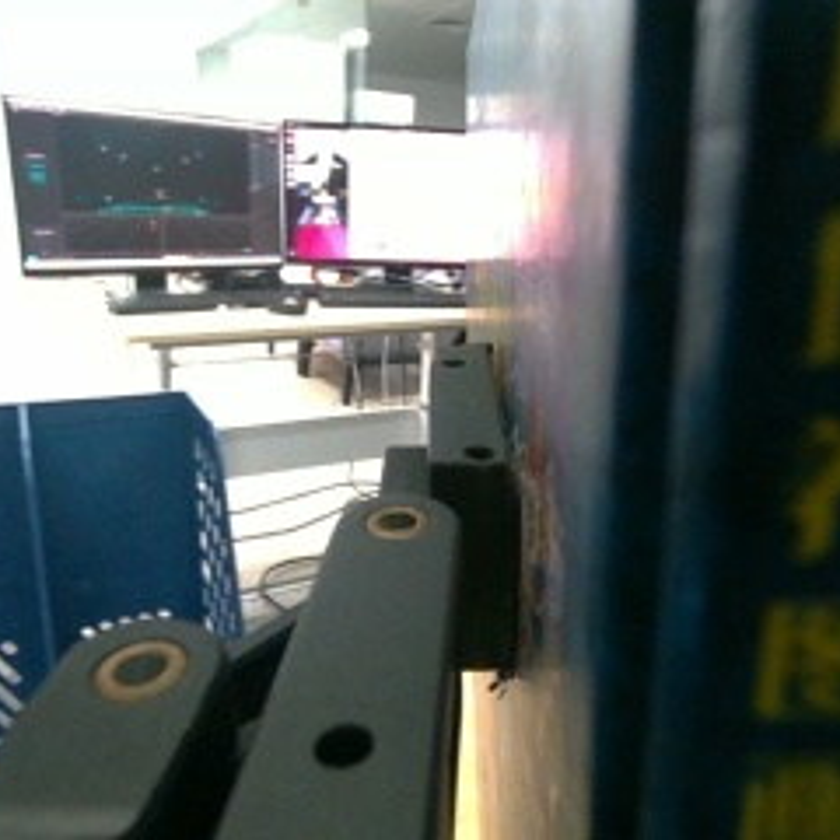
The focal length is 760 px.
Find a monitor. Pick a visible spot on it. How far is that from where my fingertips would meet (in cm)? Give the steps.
Where the fingertips would meet: at (546, 433), depth ~ 11.2 cm
Monitor: at (148, 187), depth ~ 172.9 cm
Ahead = object depth - fingertip depth = 172.9 - 11.2 = 161.7 cm
Right of the fingertips ~ -76.5 cm
Down from the fingertips ~ -53.4 cm
Straight-line distance = sqrt(ahead**2 + right**2 + down**2) = sqrt(161.7**2 + (-76.5)**2 + (-53.4)**2) = 186.7 cm
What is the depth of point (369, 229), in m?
2.04
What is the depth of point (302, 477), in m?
2.64
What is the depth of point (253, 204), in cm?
191.4
